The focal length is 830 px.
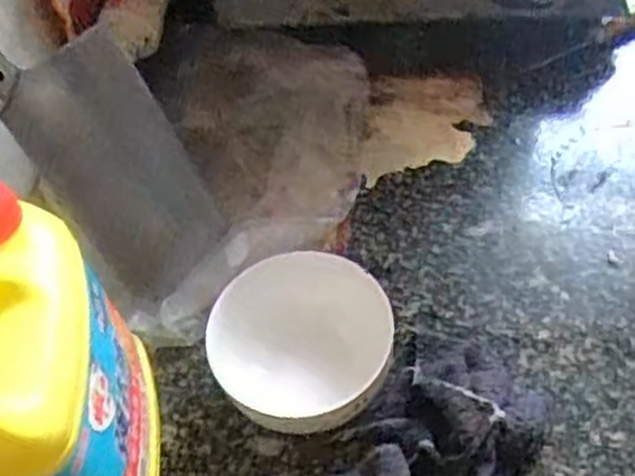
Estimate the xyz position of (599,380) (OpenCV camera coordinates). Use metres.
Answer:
(0.190, 0.096, 0.547)

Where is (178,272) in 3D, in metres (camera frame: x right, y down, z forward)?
(-0.106, 0.027, 0.639)

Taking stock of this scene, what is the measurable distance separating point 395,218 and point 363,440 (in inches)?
7.38

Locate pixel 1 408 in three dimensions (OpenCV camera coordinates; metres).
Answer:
(-0.136, 0.073, 0.365)

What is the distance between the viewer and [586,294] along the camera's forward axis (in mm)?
585

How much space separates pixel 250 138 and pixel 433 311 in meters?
0.233

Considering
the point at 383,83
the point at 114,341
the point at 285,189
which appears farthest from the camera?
the point at 383,83

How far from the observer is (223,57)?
73.1 cm

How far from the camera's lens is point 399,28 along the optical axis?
741 millimetres

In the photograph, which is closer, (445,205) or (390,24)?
(445,205)

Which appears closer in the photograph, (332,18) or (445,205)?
(445,205)

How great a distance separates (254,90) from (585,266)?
317 millimetres

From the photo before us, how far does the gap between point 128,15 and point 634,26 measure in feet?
1.455

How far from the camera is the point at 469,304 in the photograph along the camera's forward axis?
594 millimetres

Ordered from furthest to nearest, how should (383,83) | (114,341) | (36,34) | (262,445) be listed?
(383,83) > (36,34) > (262,445) > (114,341)

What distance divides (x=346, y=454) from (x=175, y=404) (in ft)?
0.419

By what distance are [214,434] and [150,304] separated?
4.45 inches

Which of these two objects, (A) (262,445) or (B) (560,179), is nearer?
(A) (262,445)

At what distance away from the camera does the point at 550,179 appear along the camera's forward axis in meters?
0.654

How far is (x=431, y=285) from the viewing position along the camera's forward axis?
1.992 feet

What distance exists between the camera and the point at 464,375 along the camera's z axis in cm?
53.0

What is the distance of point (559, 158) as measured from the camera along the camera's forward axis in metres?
0.667

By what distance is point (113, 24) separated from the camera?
685 mm
